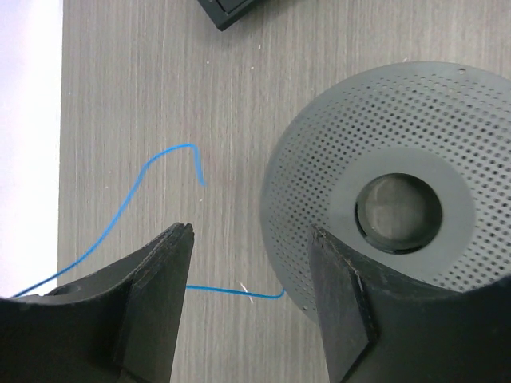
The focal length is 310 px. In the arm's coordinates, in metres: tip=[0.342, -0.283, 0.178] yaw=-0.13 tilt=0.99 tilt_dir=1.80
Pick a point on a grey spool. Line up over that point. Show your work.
Grey spool: at (429, 123)
Spot straight below the gripper: (311, 219)
Offset right in the image ≈ 0.078 m
Offset up in the image ≈ 0.064 m
Image right, in the arm's axes = (cos(yaw), sin(yaw)) = (cos(-0.13), sin(-0.13)) = (0.992, -0.130)
Image up, in the arm's axes = (-sin(yaw), cos(yaw)) = (0.130, 0.992)
Move = offset right * image right + offset up * image up = 0.078 * (0.992, -0.130) + 0.064 * (0.130, 0.992) = (0.086, 0.053) m
Goal = tip + move = (0.342, -0.283) + (0.086, 0.053) = (0.428, -0.230) m
Length of the move = sqrt(0.086^2 + 0.053^2) = 0.101 m
Already lined up (within 0.02 m)? 0.101 >= 0.02, so no
